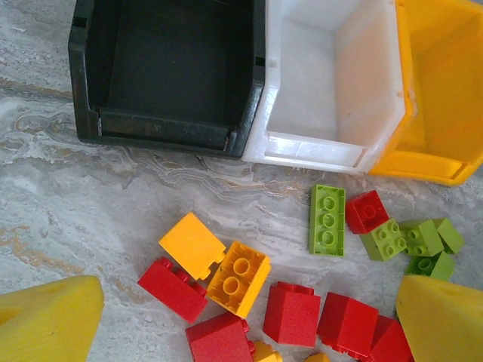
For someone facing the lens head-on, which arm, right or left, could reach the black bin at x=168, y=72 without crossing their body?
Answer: right
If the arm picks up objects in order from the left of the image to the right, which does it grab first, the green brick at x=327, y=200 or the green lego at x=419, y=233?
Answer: the green brick
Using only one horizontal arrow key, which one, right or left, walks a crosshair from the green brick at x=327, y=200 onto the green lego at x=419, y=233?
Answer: right
